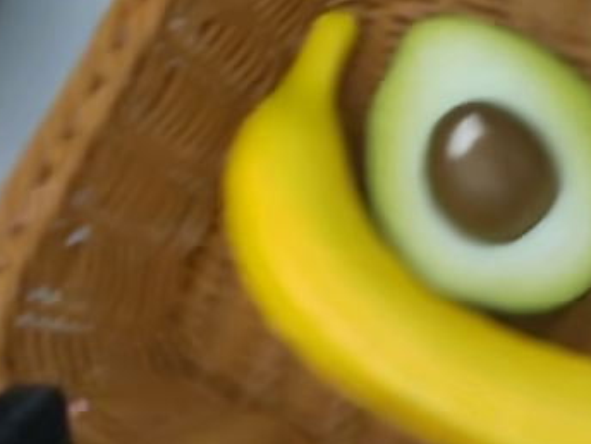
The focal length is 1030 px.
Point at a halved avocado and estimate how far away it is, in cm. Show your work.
Location: (495, 147)
Edge pixels: (449, 294), (542, 46)
Apparent size = sqrt((542 - 449)^2 + (294 - 46)^2) = 265 px
Physical size: about 7.6 cm
Distance from the camera = focal length * physical size / apparent size = 1030 * 7.6 / 265 = 29.5 cm
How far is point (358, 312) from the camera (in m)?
0.259
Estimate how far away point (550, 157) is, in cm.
27.3
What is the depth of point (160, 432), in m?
0.254
